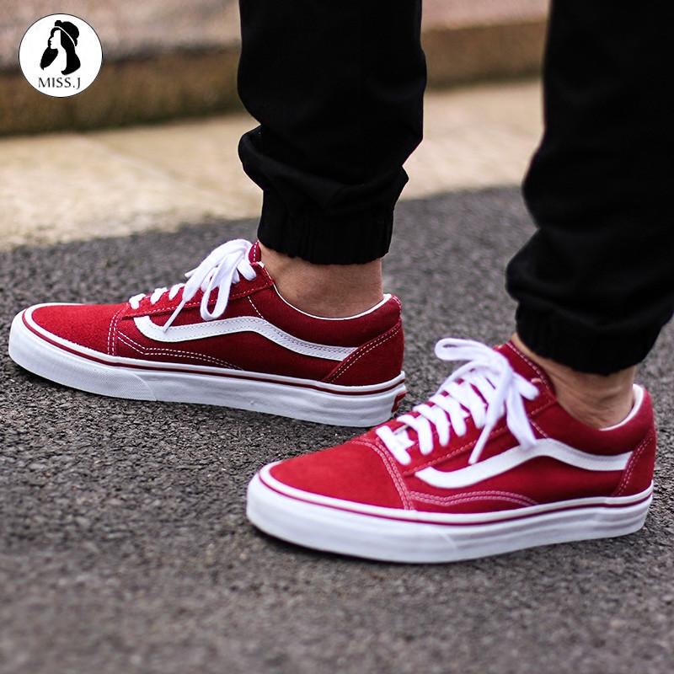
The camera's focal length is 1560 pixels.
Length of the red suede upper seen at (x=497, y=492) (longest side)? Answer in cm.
24.9cm
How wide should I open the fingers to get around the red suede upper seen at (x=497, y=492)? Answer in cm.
10.8cm
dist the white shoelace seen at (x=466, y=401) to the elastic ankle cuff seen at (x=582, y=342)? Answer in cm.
9.6cm
